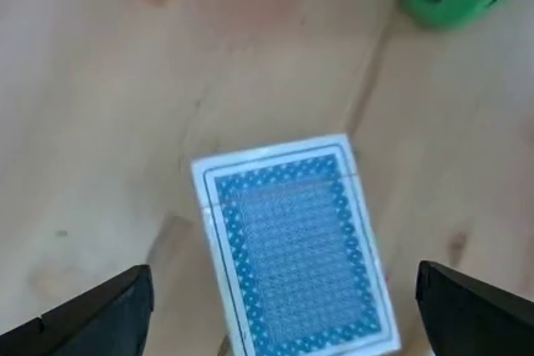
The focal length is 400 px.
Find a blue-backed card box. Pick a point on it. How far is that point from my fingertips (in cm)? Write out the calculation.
Where the fingertips would meet: at (292, 285), depth: about 10.9 cm
Blue-backed card box: at (295, 263), depth: about 15.4 cm
Forward = object depth - fingertip depth = 15.4 - 10.9 = 4.5 cm
Right of the fingertips: about 0.5 cm
Down from the fingertips: about -0.1 cm
Straight-line distance = sqrt(forward^2 + right^2 + down^2) = sqrt(4.5^2 + 0.5^2 + (-0.1)^2) = 4.5 cm
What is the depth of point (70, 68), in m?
0.169
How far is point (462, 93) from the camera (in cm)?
19.9
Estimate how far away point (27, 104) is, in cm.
16.4
